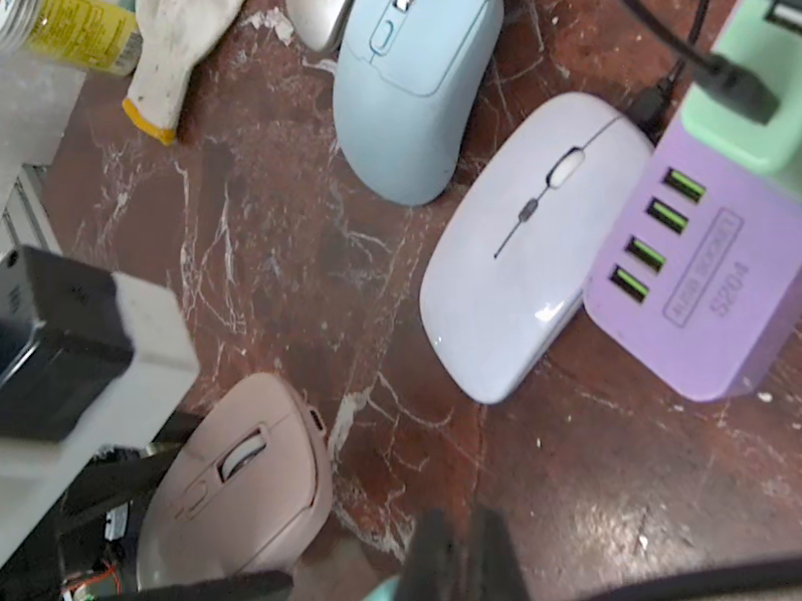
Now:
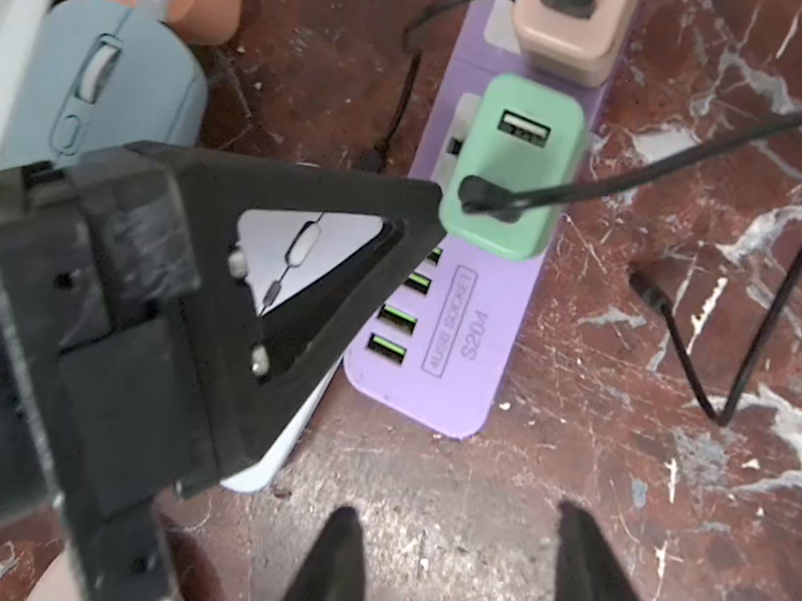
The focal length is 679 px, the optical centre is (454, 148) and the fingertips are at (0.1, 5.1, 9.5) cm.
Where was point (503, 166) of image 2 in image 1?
[758, 57]
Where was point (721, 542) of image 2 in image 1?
out of view
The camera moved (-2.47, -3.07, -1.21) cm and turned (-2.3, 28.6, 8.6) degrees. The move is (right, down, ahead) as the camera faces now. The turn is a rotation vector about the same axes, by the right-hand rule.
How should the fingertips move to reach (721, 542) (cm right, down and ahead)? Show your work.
Same point in image 1: out of view, so can't triangulate
Depth ≈ 21.8 cm
Right of the camera ≈ 8.6 cm
Down from the camera ≈ 11.8 cm
Offset = (right, down, depth) - fingertips = (8.6, 11.8, 21.8) - (0.1, 5.1, 9.5) = (8.5, 6.7, 12.3) cm
Would closing now pinch that exact spot? no
